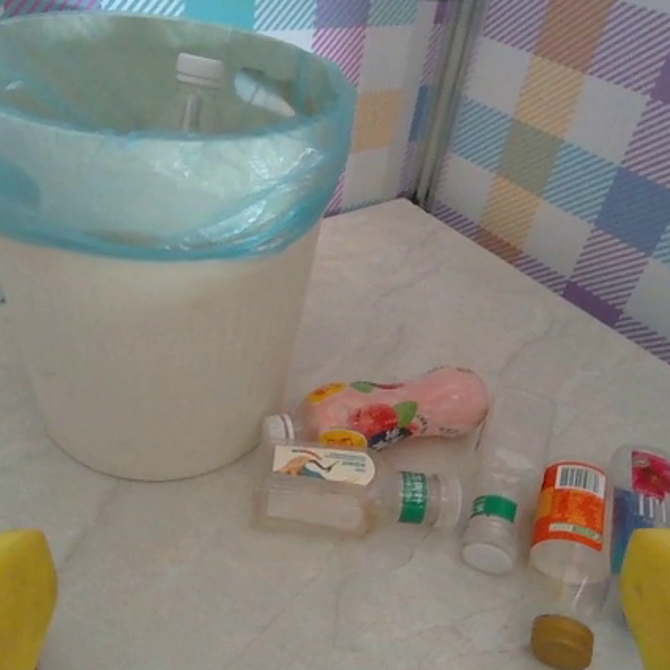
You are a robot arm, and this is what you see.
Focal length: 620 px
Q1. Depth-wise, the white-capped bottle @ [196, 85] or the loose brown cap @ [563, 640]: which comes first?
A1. The loose brown cap.

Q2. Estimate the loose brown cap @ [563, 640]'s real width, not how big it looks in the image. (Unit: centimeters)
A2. 3.8 cm.

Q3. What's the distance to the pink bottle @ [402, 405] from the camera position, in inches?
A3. 21.0 in.

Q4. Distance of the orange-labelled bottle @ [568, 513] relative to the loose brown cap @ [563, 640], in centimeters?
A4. 9.4 cm.

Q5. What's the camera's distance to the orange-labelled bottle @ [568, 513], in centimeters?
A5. 46.7 cm.

